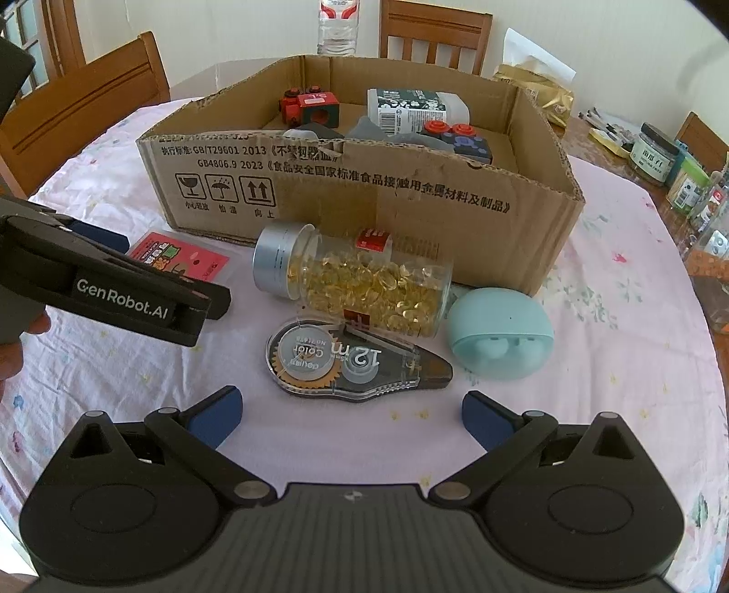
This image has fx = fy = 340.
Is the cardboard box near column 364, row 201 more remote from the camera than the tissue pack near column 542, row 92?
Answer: no
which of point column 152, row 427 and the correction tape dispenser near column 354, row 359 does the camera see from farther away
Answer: The correction tape dispenser near column 354, row 359 is more distant.
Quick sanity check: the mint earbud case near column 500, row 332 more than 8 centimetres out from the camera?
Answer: yes
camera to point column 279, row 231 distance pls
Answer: Point column 279, row 231 sits about 15.7 centimetres away.
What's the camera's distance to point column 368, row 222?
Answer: 16.8 centimetres from the camera.
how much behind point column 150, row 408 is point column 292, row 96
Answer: I'd say 13.0 centimetres.
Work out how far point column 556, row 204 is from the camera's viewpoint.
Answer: It's roughly 12.7 centimetres from the lens.
